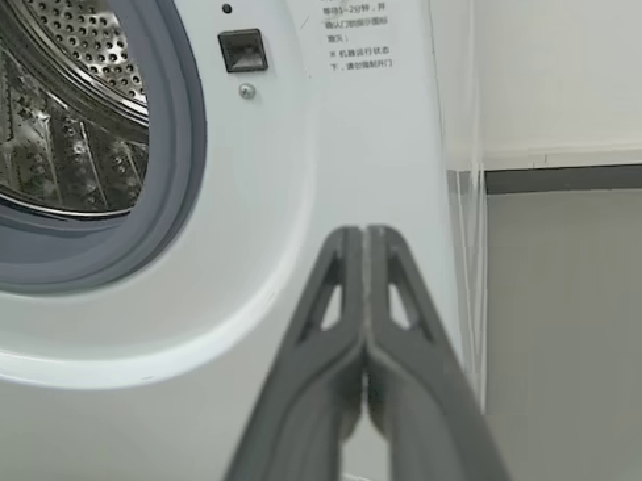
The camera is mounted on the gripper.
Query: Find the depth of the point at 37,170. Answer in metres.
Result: 0.742
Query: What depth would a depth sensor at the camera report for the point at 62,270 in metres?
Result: 0.464
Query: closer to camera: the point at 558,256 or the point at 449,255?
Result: point at 449,255
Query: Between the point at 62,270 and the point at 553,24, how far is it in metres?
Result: 0.689
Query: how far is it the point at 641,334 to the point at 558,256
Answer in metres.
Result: 0.168
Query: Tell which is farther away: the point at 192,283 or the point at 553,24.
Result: point at 553,24
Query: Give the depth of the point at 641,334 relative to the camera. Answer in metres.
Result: 0.730
